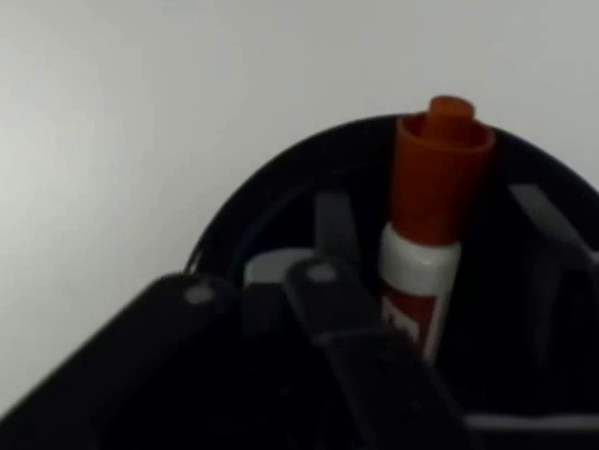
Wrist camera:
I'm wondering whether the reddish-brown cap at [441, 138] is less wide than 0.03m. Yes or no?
Yes.
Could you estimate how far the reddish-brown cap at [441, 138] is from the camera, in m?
The depth is 0.158m.
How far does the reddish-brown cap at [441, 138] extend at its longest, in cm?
2.9cm, roughly.
